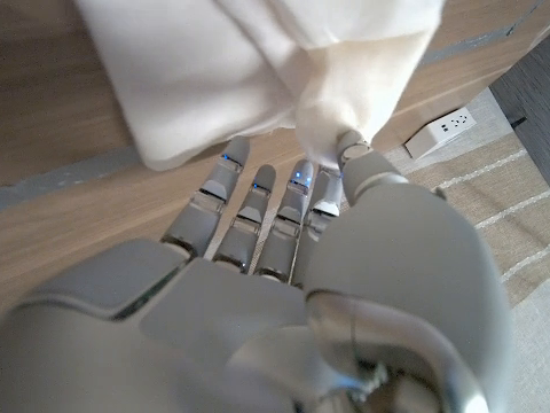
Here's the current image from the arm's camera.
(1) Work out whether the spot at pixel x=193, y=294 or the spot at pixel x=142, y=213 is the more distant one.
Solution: The spot at pixel x=142, y=213.
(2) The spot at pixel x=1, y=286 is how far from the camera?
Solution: 0.22 metres.
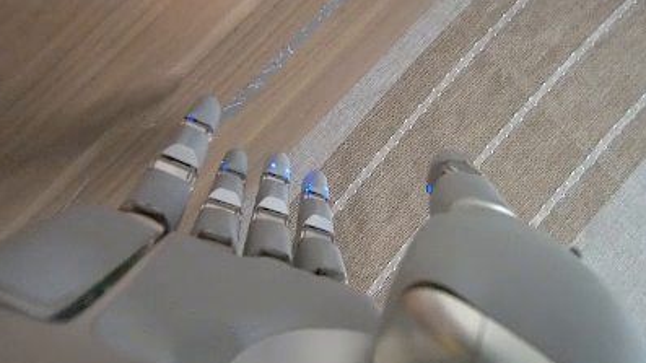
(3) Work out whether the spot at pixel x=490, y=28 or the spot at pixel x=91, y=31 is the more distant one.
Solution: The spot at pixel x=490, y=28.
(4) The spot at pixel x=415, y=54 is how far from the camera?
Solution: 0.53 metres.
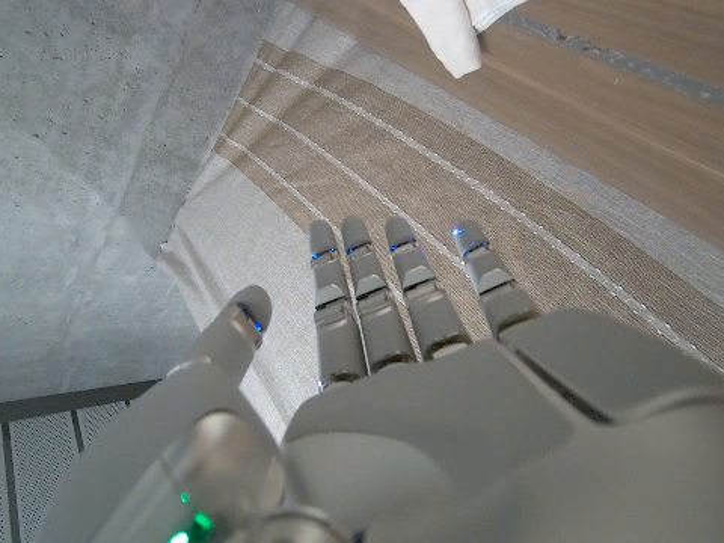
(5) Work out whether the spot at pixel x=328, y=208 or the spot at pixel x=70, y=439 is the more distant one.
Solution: The spot at pixel x=70, y=439.
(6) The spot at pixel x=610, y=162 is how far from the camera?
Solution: 0.43 metres.
